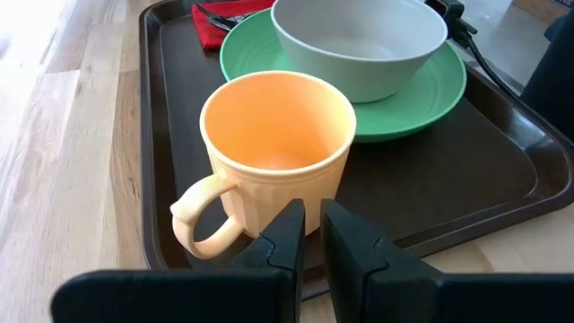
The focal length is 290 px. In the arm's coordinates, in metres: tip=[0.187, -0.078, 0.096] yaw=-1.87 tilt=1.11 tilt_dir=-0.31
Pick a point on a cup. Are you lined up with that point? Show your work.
Cup: at (278, 121)
Going straight down, the gripper lands at: (302, 298)
Offset right in the picture ~ -0.018 m
Offset up in the picture ~ 0.105 m
Picture right, in the arm's axes = (cos(yaw), sin(yaw)) = (cos(-1.87), sin(-1.87)) = (-0.295, -0.956)
Picture up, in the arm's axes = (-sin(yaw), cos(yaw)) = (0.956, -0.295)
Move = offset right * picture right + offset up * picture up = -0.018 * (-0.295, -0.956) + 0.105 * (0.956, -0.295) = (0.106, -0.014) m
New position = tip + move = (0.187, -0.078) + (0.106, -0.014) = (0.293, -0.092) m
Distance to move = sqrt(0.106**2 + (-0.014)**2) = 0.107 m
Lined up (within 0.02 m)? 0.107 >= 0.02, so no
